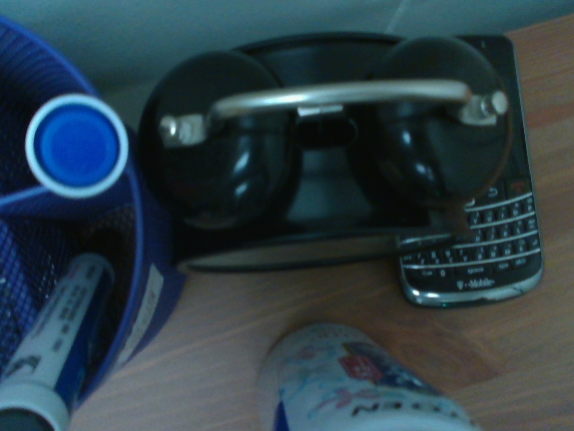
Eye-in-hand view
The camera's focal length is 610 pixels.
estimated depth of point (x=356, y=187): 6.0 inches
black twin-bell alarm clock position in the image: (x=323, y=151)
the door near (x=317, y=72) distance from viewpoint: not in frame
